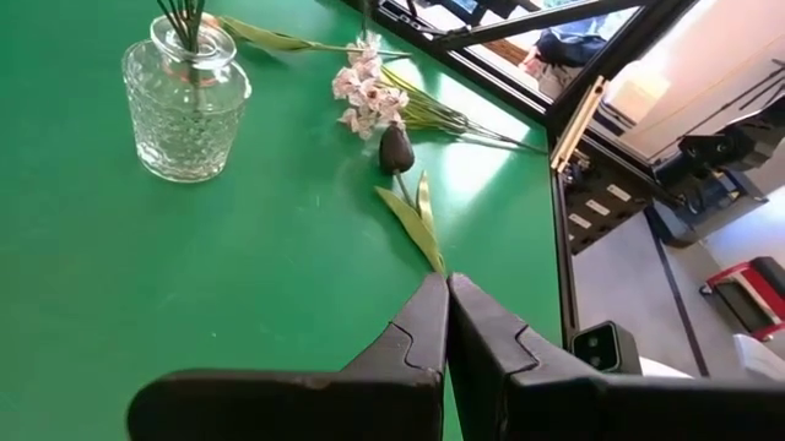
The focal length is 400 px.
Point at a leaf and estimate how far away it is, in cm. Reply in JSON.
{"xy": [418, 232], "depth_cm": 37.4}
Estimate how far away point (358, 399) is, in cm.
3.5
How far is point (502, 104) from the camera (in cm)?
66.3
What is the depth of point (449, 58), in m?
0.632
